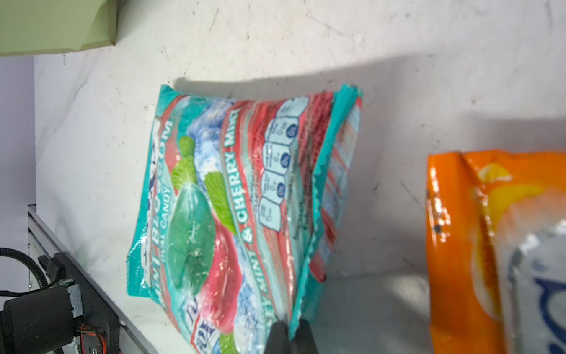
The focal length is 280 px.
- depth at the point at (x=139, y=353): 260 millimetres
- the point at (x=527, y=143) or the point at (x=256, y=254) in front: the point at (x=527, y=143)
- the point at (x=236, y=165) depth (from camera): 111 millimetres
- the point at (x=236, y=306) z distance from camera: 111 millimetres
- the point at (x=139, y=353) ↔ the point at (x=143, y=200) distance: 170 millimetres
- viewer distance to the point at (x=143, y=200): 171 millimetres
